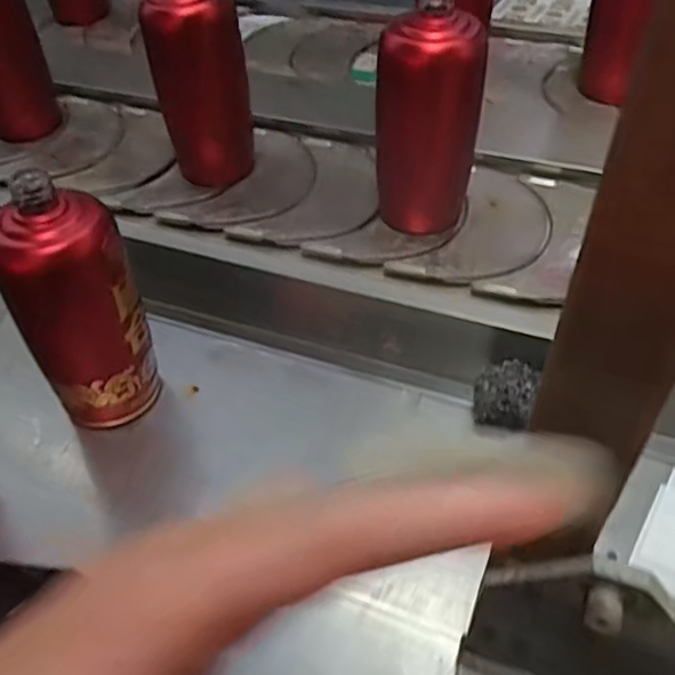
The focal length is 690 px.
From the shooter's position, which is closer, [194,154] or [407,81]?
[407,81]

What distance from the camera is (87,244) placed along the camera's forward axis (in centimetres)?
43.0

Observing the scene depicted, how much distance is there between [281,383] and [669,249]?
1.304 feet

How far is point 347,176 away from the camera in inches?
27.03

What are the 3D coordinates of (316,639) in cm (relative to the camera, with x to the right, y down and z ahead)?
(-1.2, 17.6, 39.3)

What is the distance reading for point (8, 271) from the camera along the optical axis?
0.42 meters

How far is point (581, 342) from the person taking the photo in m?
0.23

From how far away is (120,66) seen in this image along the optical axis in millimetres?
1090

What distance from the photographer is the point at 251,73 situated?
0.82 m

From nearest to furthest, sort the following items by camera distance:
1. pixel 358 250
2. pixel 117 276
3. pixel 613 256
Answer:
1. pixel 613 256
2. pixel 117 276
3. pixel 358 250

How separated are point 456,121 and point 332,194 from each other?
0.460 ft

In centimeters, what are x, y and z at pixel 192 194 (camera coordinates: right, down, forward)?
(-14.6, -14.2, 70.8)

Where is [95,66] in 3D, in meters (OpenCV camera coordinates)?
(-0.364, -0.404, 1.067)

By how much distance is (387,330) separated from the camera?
58.3cm

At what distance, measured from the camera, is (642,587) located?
28.4 cm

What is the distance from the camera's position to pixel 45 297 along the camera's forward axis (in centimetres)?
44.8

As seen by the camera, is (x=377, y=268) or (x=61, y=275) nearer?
(x=61, y=275)

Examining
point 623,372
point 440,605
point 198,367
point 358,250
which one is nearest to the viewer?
point 623,372

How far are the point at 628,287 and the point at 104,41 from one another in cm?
87.6

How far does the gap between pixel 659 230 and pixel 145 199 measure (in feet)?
1.88

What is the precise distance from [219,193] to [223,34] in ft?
0.48

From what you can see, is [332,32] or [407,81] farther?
[332,32]
